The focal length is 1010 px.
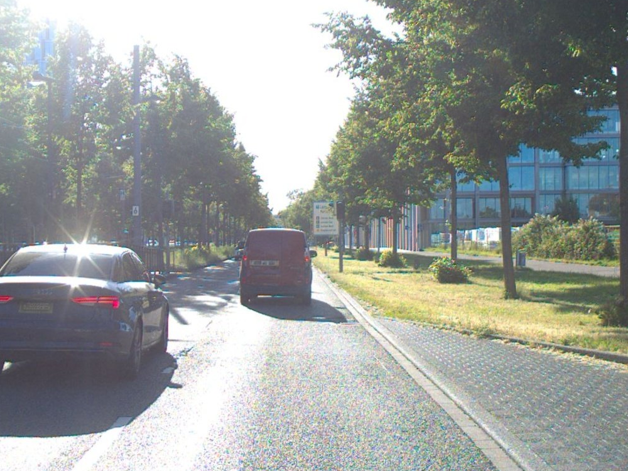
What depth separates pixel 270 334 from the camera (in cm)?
1733

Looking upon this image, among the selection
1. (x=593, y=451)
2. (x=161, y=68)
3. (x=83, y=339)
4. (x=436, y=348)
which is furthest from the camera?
(x=161, y=68)

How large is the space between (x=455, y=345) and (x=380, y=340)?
6.47ft

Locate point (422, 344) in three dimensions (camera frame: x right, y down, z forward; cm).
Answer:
(162, 155, 1507)

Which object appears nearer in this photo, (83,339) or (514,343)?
(83,339)

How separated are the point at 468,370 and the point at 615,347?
81.5 inches

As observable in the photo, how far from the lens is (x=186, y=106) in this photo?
48029 mm

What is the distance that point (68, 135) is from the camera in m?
27.1

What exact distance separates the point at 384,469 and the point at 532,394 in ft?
11.1

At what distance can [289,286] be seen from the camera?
23.7m

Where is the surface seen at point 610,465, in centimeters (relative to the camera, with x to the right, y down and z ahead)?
(202, 149, 691)

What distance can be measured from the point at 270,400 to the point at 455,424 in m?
2.06

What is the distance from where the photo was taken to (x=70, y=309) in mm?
9764

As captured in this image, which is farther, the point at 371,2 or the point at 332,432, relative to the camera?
the point at 371,2

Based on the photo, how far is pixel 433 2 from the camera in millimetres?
18188

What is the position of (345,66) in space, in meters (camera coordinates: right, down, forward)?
(0.86, -4.44, 27.95)

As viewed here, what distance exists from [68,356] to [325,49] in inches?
795

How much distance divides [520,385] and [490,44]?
317 inches

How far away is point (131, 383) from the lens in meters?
10.4

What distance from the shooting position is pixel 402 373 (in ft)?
40.0

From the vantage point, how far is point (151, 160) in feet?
157

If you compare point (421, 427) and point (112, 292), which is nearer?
point (421, 427)

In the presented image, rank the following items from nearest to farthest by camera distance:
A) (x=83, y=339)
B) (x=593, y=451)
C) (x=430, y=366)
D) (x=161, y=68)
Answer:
(x=593, y=451), (x=83, y=339), (x=430, y=366), (x=161, y=68)
